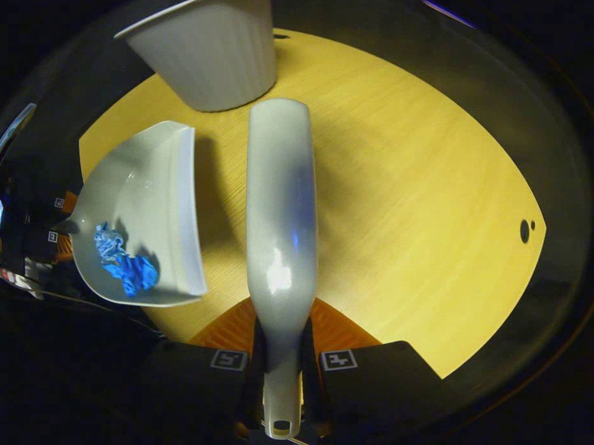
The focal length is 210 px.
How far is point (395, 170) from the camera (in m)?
0.223
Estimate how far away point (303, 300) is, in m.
0.093
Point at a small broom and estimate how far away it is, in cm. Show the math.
Pixel: (279, 200)
Endpoints: (247, 269), (317, 269)
Size in the image = 317 - 247 = 70 px
True size ≈ 3.4 cm
Distance = focal length * true size / size in the image = 210 * 3.4 / 70 = 10.2 cm
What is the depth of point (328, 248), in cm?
22.2
